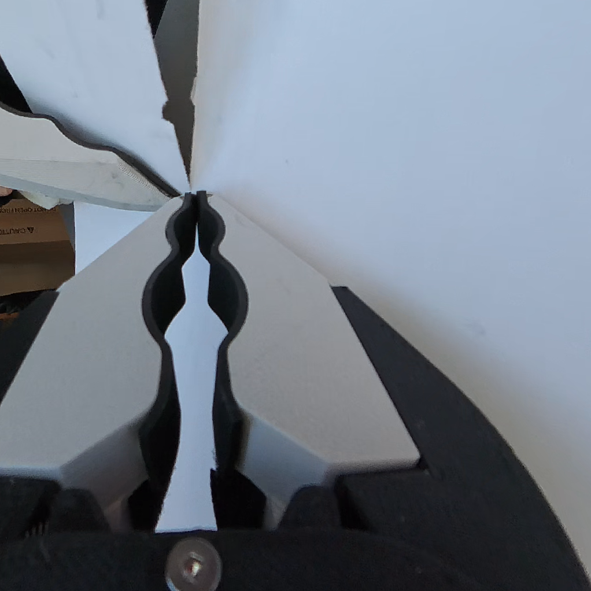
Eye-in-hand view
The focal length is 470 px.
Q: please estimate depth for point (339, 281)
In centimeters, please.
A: roughly 12.1 cm
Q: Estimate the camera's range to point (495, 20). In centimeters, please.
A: roughly 8.5 cm
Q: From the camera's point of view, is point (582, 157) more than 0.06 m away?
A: yes
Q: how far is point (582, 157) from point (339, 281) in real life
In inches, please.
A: roughly 2.2 in
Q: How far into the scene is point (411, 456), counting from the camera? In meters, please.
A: roughly 0.073 m
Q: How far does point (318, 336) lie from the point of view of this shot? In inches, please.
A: roughly 3.5 in
